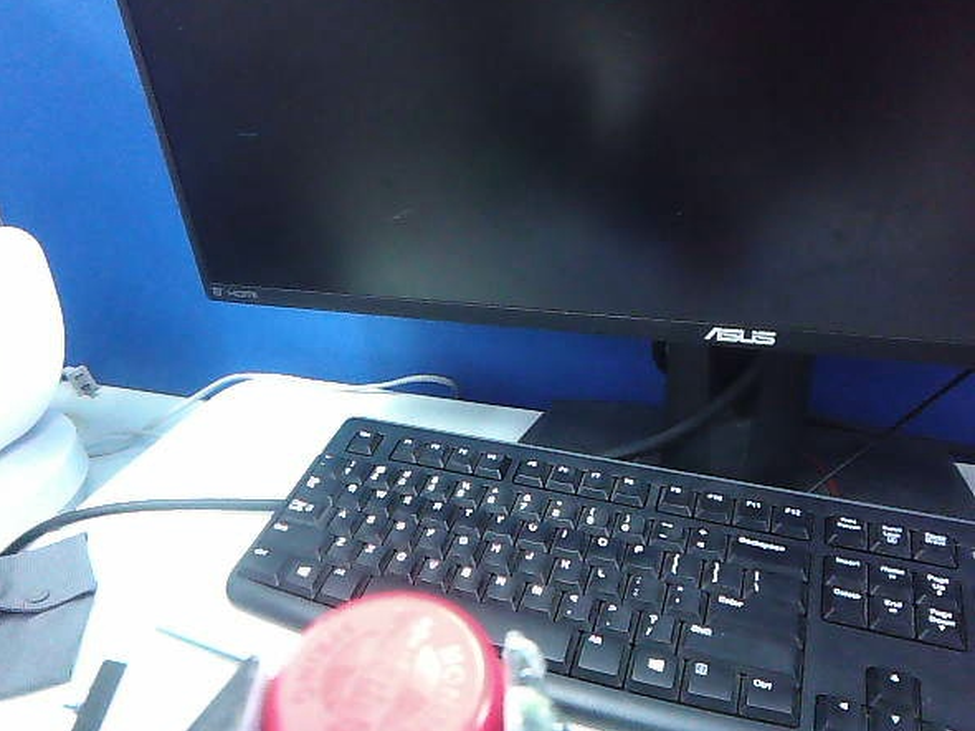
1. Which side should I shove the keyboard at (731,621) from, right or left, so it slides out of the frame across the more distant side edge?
right
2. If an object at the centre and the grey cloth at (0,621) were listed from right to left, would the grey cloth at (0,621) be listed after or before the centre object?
after
